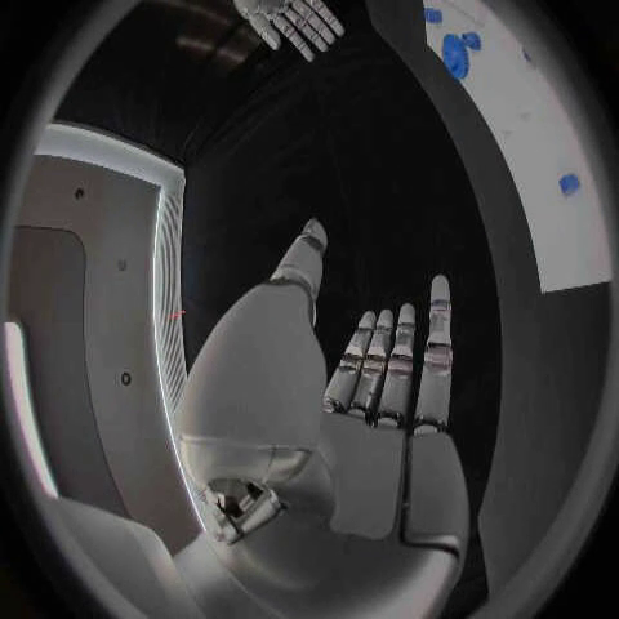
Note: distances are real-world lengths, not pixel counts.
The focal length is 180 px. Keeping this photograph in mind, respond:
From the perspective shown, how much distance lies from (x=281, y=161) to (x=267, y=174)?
0.090 meters

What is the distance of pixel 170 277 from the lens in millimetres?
1128

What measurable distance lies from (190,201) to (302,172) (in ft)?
3.469

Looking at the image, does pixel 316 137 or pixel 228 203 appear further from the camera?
pixel 228 203

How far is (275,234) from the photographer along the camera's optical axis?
0.748 meters

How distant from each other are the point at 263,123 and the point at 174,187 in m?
0.974

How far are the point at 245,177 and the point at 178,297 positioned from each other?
918mm

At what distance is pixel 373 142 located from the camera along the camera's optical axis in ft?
1.746

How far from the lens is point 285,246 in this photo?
720 millimetres

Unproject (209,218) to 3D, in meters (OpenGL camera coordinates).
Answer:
(-0.674, 0.478, -0.982)

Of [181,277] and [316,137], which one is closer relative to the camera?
[316,137]

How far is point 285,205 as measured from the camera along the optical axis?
0.724 metres

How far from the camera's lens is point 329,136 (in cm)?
62.2

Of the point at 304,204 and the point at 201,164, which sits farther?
the point at 201,164

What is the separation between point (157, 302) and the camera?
1058mm

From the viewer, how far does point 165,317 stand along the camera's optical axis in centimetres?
109.9

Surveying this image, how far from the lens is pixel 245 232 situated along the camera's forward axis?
0.831m

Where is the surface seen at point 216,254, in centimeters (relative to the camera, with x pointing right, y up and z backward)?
(-57.6, 26.3, -94.2)

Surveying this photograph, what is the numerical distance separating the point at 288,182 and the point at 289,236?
218 millimetres

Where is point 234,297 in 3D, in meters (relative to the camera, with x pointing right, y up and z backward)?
(-0.409, 0.053, -0.866)

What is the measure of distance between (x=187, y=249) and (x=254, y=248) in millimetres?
753
